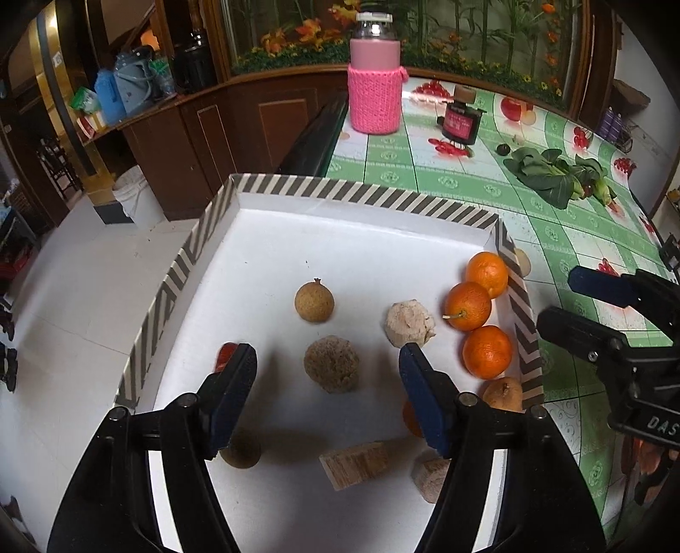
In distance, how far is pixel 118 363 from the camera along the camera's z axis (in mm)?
888

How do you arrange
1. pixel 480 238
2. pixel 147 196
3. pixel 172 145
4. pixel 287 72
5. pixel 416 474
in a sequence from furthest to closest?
pixel 147 196
pixel 172 145
pixel 287 72
pixel 480 238
pixel 416 474

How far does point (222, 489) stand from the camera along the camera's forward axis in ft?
0.329

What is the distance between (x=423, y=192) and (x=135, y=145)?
145.6cm

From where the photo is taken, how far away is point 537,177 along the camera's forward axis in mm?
251

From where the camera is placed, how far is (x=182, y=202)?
130.8 centimetres

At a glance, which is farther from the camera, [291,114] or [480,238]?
[291,114]

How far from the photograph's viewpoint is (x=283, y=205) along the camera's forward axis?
0.203m

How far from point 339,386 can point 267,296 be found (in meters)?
0.076

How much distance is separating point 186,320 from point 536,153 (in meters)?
0.474

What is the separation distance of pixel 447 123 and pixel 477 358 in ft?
1.156

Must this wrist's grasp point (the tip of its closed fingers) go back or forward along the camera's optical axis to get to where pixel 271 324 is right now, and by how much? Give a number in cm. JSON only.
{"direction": "forward", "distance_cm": 2.8}

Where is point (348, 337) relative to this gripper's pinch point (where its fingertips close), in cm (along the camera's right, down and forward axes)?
(1.3, 0.0, 2.4)

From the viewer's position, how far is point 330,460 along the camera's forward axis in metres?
0.098

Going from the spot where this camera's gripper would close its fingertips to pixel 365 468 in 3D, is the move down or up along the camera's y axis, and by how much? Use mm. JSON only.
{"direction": "down", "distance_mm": 47}

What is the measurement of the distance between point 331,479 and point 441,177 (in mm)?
299

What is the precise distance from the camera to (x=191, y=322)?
0.155 m

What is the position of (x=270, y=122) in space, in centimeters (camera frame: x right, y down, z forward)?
(-27.5, -74.9, 107.5)

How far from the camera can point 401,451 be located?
115 millimetres

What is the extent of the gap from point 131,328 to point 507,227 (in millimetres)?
1405

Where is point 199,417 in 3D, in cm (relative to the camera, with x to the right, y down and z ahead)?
(-4.0, 4.3, 6.6)

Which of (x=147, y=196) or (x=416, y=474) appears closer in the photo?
(x=416, y=474)

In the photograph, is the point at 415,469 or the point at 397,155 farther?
the point at 397,155

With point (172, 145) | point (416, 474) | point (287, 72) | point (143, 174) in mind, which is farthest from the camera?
point (143, 174)

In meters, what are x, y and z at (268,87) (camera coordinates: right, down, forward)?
(-0.264, -0.853, 0.921)

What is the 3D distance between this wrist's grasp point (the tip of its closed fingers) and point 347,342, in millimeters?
11

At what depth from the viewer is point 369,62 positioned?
0.246m
